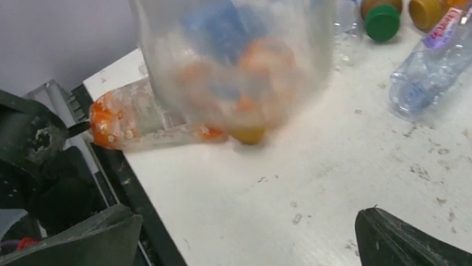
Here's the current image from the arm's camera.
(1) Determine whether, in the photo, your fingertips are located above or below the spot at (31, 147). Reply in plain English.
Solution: In the photo, the fingertips are below the spot at (31, 147).
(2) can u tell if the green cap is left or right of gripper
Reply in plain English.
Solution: To center on the green cap, the arm must translate right.
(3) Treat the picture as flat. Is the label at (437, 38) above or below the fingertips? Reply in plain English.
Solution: The label at (437, 38) appears above the fingertips in the picture.
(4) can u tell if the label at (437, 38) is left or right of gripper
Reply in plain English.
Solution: To center on the label at (437, 38), the arm must translate right.
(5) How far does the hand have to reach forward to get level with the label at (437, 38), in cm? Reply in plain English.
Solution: The remaining forward travel before the fingers are even with the label at (437, 38) is 30.5 cm.
